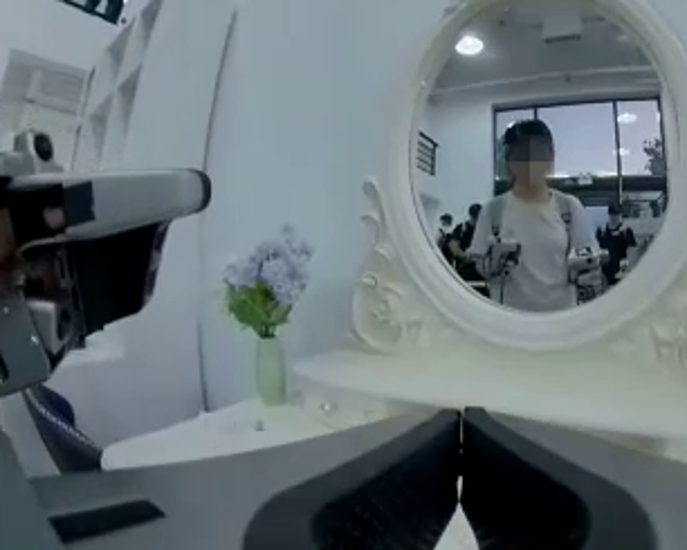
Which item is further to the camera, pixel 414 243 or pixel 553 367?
pixel 414 243

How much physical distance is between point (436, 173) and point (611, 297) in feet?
1.17

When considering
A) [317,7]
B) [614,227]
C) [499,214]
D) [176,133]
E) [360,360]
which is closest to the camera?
[614,227]

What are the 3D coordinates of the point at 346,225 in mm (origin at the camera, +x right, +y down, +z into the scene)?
(5, -97, 682)

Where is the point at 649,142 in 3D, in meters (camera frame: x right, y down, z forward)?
(0.416, -0.189, 0.320)

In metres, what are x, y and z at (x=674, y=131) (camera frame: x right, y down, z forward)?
(0.438, -0.201, 0.289)

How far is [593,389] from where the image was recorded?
14.46 inches

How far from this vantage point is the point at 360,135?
649 millimetres

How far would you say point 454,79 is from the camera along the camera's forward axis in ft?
1.68

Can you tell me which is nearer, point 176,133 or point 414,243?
point 414,243

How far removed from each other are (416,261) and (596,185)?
0.32m

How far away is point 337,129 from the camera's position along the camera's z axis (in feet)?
2.25

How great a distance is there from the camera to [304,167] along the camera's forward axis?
2.484 ft

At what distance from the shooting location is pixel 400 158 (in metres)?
0.58

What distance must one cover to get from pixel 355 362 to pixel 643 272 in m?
0.48

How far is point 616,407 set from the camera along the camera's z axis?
0.31 meters

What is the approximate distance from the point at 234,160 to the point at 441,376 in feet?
2.56

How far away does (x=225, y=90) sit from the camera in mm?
979

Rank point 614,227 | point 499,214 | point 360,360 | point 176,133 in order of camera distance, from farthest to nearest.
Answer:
point 176,133 → point 360,360 → point 499,214 → point 614,227

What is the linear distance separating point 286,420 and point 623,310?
1.813 ft

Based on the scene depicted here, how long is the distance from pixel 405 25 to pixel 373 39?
0.254ft

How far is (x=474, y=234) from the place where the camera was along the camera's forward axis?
0.52 m

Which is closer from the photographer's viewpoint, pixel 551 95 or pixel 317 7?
pixel 551 95
